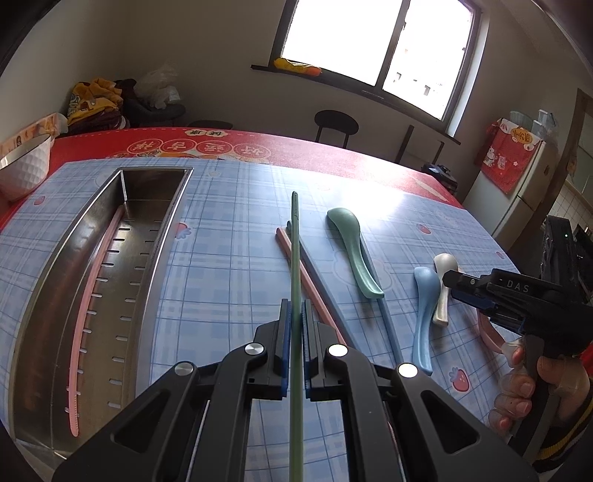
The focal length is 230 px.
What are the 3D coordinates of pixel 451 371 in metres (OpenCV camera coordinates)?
(0.141, 0.112, 0.145)

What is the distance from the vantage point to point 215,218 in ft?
0.738

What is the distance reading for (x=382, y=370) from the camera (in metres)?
0.073

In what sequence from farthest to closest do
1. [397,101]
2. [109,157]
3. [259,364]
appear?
[397,101] > [109,157] > [259,364]

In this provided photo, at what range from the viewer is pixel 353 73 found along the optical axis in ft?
3.496

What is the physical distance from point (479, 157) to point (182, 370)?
2143 millimetres

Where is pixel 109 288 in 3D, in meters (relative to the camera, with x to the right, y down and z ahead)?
(-0.145, 0.032, 0.132)

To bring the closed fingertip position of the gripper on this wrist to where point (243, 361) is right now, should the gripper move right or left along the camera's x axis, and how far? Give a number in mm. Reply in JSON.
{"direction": "left", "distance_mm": 18}

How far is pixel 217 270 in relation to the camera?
0.178 meters

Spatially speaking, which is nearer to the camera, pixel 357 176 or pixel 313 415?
pixel 313 415

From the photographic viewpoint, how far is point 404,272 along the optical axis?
232 mm

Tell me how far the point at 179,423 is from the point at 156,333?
0.100 metres

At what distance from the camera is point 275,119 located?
1.082 meters

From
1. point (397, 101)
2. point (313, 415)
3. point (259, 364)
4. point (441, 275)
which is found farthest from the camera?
point (397, 101)

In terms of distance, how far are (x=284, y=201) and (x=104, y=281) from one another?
0.718ft

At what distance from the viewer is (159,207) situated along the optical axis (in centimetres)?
21.6

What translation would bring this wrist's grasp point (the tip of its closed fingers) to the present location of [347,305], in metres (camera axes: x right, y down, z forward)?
(0.044, 0.014, 0.052)

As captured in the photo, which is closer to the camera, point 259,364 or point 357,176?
point 259,364

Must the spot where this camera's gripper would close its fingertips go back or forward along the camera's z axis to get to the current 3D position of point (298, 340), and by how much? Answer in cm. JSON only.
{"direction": "back", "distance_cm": 2.6}

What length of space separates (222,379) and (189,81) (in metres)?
1.277

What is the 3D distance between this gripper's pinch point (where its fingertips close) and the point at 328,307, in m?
0.053

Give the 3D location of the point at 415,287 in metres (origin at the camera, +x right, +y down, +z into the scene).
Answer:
(0.130, 0.044, 0.218)

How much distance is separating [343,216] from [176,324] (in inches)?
7.94

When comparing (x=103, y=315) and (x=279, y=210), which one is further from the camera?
(x=279, y=210)

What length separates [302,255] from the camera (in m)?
0.214

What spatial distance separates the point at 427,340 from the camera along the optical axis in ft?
0.526

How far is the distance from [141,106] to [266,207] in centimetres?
87.8
